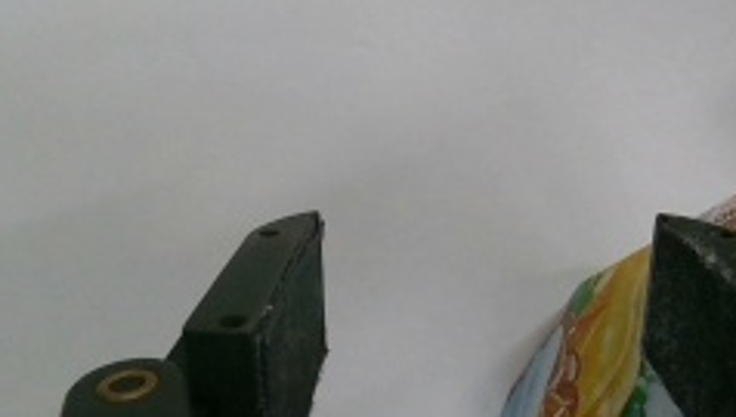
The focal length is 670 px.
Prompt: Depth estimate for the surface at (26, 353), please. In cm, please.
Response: Around 15.6 centimeters.

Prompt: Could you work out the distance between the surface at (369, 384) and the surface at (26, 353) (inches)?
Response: Straight line: 3.2 inches.

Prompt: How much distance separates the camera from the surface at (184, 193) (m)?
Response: The depth is 0.188 meters.

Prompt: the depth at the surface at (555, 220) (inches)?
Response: I'd say 9.0 inches.

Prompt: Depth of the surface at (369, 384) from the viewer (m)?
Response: The surface at (369, 384) sits about 0.177 meters away.

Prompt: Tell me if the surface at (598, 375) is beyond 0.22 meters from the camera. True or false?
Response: False.

